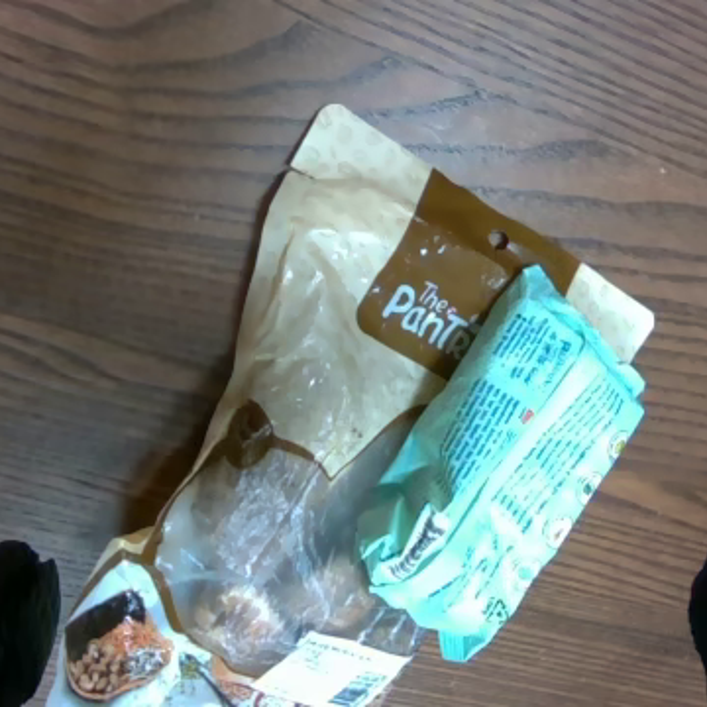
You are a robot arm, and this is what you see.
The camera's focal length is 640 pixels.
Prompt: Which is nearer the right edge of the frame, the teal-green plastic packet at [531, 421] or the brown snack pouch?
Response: The teal-green plastic packet.

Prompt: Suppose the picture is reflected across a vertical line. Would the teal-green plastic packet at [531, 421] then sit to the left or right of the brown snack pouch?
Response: Left.

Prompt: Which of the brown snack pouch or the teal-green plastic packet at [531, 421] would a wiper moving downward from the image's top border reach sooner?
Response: The brown snack pouch.

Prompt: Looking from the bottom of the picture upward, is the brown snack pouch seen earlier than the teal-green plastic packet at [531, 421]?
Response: No.

